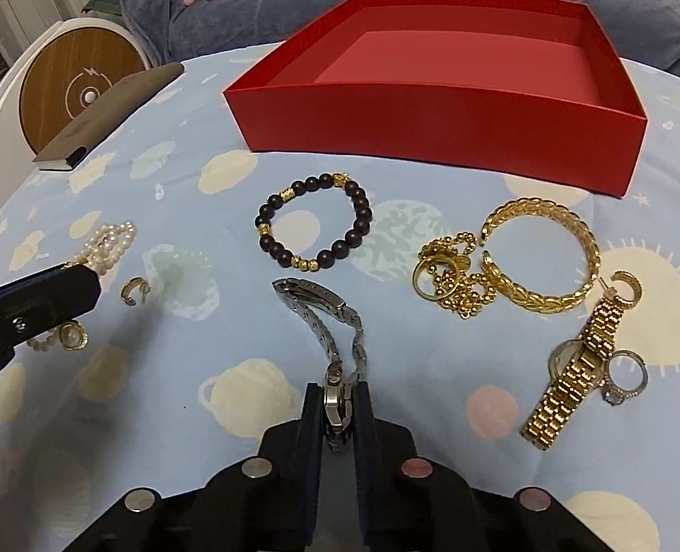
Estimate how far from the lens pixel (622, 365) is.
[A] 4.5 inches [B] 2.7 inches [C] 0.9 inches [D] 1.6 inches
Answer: [A]
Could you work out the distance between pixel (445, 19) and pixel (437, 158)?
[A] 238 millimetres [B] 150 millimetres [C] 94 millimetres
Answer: [A]
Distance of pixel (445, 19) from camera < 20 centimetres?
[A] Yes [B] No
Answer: [B]
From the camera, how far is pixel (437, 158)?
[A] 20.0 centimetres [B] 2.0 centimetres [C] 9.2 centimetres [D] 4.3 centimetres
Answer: [A]
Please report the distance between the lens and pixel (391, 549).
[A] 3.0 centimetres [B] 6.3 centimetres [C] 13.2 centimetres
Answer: [B]
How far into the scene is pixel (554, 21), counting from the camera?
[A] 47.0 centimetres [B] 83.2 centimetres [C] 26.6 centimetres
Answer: [C]
